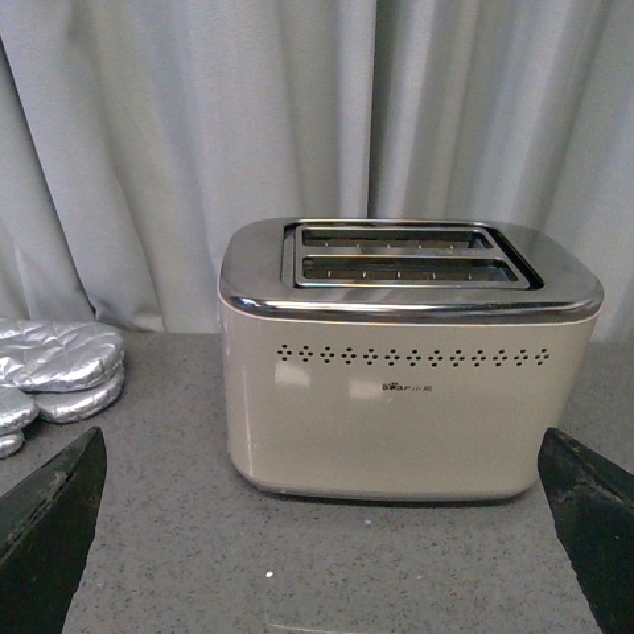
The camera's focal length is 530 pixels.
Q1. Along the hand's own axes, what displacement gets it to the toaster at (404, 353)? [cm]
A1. Right by 7.5 centimeters, down by 10.8 centimeters, forward by 19.5 centimeters

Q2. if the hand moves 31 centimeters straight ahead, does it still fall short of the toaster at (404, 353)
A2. No

